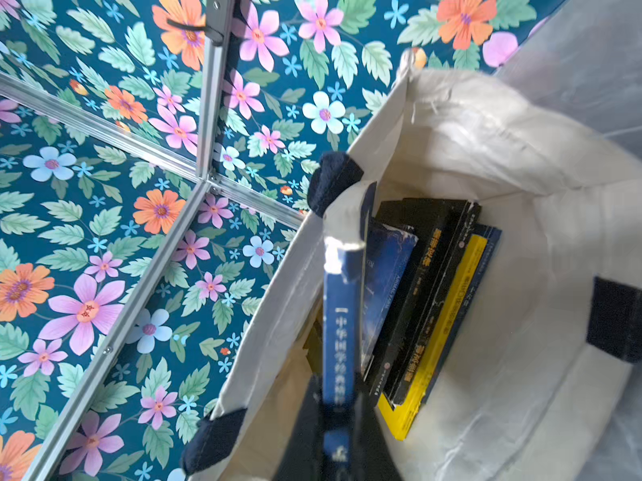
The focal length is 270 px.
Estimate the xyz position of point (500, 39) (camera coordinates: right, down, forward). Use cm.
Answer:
(24.8, -25.9, 35.9)

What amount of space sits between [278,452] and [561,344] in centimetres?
24.1

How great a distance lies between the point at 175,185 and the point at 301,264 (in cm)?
69.9

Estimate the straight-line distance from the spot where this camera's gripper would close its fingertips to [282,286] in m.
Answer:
0.08

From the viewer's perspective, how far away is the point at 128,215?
26.19 inches

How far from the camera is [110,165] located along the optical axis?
0.69m

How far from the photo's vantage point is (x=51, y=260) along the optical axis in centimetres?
57.9

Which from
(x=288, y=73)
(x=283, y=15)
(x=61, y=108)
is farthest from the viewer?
(x=61, y=108)

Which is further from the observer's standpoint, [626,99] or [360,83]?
[360,83]

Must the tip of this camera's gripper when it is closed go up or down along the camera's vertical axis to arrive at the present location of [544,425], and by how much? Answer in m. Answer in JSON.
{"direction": "down", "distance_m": 0.058}

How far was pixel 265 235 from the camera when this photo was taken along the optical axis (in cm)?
79.9

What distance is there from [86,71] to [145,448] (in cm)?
71.6

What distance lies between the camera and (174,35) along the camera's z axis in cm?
45.6

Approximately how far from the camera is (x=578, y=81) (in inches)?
10.19

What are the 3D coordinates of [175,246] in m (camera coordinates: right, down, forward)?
(-0.350, 0.013, 0.665)

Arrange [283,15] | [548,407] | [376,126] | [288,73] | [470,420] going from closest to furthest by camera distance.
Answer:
[376,126], [548,407], [470,420], [283,15], [288,73]

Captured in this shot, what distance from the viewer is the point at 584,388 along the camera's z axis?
0.15 metres

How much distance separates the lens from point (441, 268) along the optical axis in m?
0.27

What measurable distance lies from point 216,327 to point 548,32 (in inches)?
30.37

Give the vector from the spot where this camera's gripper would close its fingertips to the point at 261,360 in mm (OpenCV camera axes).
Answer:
(-43, 26, 86)

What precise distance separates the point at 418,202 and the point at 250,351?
0.23 m

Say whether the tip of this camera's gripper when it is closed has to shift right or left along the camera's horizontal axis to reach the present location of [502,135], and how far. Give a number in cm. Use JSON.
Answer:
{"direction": "right", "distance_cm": 9.9}

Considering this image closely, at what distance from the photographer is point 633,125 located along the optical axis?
0.662 ft

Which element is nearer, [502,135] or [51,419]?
[502,135]

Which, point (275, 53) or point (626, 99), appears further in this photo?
point (275, 53)

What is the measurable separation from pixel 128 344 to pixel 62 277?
18.6 centimetres

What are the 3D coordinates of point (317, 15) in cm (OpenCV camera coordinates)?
(-0.5, -31.6, 39.8)
